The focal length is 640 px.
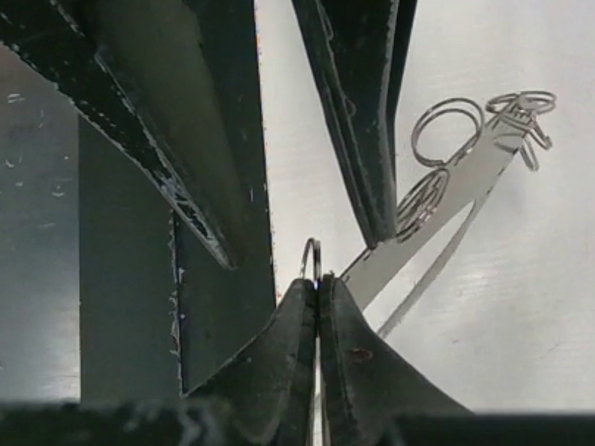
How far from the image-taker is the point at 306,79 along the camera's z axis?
388 millimetres

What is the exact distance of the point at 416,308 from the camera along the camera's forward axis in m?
0.34

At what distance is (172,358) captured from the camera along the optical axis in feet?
1.24

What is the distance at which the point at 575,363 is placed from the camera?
1.047 ft

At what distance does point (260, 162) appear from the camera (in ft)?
1.27

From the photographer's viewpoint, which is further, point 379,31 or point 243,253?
point 243,253

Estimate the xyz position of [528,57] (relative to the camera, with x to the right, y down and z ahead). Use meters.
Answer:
(0.131, -0.094, 0.353)

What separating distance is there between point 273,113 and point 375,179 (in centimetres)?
26.2

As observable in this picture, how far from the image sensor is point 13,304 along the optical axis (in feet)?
1.36

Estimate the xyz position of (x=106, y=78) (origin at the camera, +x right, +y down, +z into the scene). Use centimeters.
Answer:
(-3.5, -2.7, 11.7)

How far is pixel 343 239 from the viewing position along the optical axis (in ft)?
1.20

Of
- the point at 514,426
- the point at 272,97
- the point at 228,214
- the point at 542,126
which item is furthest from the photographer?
the point at 272,97

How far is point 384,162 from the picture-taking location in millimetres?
133

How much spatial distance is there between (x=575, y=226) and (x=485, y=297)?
0.06 meters

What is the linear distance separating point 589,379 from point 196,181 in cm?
26.3

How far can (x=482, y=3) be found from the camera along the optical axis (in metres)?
0.37

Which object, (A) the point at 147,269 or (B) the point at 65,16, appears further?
(A) the point at 147,269

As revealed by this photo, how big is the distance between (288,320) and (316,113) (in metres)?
0.28

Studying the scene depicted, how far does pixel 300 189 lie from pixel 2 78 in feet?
0.77

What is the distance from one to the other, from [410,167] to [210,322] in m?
0.15

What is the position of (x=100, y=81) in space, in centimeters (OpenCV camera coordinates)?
(-3.6, -2.6, 11.8)

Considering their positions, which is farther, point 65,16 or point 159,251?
point 159,251

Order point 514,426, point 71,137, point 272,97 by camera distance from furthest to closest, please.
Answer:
1. point 71,137
2. point 272,97
3. point 514,426
